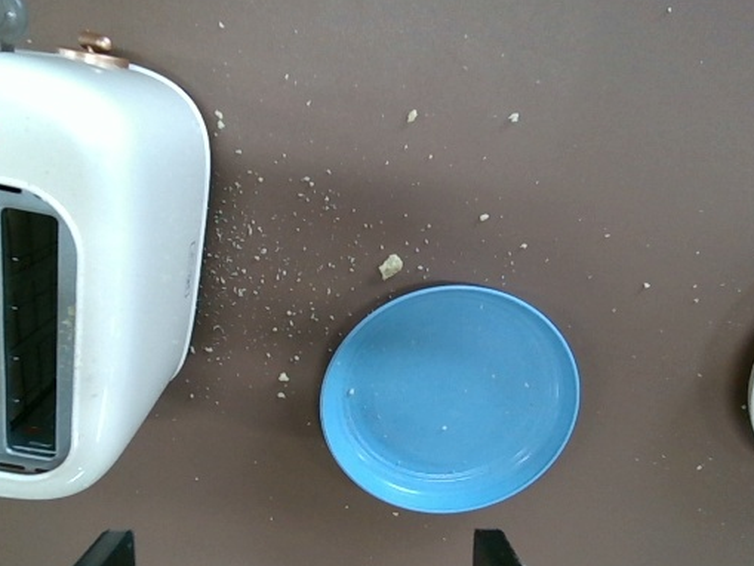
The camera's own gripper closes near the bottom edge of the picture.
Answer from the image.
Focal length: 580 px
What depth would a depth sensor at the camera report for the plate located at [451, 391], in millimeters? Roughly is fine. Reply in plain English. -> The camera is 453 millimetres from the plate located at [451, 391].
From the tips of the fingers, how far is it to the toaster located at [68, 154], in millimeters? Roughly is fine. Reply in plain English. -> Distance is 184 millimetres.
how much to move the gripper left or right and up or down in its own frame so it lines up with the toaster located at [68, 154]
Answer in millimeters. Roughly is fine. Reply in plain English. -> The alignment correction needed for the toaster located at [68, 154] in the gripper's frame is 104 millimetres to the left and 126 millimetres up.
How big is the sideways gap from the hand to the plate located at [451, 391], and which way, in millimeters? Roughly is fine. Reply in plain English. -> Roughly 95 millimetres to the right.
